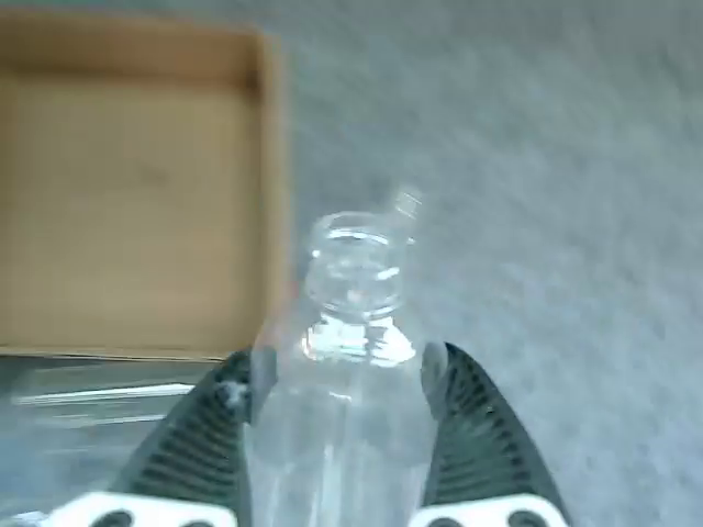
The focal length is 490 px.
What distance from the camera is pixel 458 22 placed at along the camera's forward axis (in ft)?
0.970

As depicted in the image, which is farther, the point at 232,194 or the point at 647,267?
the point at 647,267

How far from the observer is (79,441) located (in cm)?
24.0

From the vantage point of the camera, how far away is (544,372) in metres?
0.274

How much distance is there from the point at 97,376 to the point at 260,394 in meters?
0.170

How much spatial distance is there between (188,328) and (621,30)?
1.027ft

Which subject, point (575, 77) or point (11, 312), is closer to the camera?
point (11, 312)

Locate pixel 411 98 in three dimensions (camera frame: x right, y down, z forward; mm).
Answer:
(27, -96, 286)

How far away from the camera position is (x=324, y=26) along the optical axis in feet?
0.934

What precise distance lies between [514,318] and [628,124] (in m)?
0.141

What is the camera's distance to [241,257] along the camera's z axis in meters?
0.261

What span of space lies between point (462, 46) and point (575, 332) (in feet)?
0.585

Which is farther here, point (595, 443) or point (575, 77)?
point (575, 77)

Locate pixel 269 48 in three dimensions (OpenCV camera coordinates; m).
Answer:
(-0.045, -0.103, 0.238)

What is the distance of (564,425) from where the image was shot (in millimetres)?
271

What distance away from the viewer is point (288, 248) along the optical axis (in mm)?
266

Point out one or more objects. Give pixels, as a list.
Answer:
- clear bottle [349, 331]

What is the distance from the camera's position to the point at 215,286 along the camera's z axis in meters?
0.257
